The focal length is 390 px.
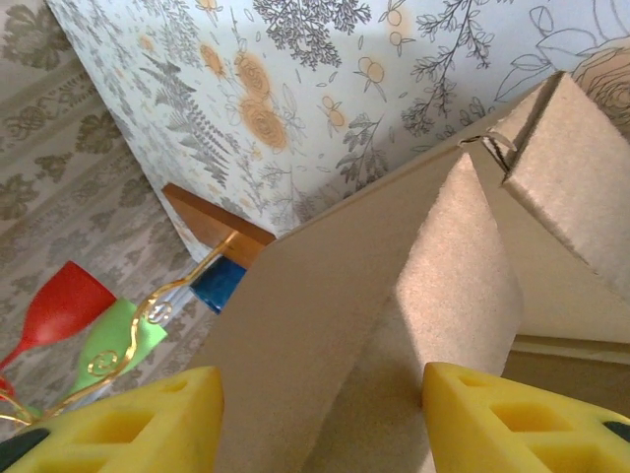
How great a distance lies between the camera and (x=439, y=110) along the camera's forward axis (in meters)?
0.185

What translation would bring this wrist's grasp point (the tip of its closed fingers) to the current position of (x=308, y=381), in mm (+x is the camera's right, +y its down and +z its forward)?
(-4, 6, 16)

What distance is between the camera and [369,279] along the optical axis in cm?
11.9

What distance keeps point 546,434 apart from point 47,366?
33.92 inches

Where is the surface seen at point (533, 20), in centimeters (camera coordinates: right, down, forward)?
(7.6, -7.6, 13.4)

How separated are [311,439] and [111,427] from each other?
44 millimetres

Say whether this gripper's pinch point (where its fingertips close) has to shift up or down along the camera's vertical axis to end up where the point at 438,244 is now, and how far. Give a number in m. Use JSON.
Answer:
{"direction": "up", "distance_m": 0.033}

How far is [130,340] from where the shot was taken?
0.477 metres

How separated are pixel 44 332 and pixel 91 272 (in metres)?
0.194

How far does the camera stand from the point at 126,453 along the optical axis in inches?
2.25

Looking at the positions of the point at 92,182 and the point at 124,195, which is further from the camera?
the point at 124,195

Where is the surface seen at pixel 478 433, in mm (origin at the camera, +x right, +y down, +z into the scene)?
(26, 32, 63)

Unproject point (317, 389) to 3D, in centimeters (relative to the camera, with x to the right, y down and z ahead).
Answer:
(0.0, 4.1, 10.3)

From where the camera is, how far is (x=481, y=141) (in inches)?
4.28

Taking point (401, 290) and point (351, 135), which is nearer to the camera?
point (401, 290)

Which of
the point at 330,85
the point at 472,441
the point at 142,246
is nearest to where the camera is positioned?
the point at 472,441

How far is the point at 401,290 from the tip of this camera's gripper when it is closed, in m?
0.032

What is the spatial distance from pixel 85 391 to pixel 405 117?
1.570 ft

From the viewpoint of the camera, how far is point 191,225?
0.588 metres

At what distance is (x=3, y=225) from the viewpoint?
476mm

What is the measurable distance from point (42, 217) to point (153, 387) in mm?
558

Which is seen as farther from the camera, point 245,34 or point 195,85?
point 195,85

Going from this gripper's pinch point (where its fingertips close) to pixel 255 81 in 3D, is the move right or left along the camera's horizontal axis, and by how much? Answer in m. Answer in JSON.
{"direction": "left", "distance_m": 0.043}

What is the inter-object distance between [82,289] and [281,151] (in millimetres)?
366

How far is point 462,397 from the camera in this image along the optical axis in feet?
0.234

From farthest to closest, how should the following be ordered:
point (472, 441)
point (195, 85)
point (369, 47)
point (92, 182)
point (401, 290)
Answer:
point (92, 182)
point (195, 85)
point (369, 47)
point (401, 290)
point (472, 441)

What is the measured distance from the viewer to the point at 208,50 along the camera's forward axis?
0.868 feet
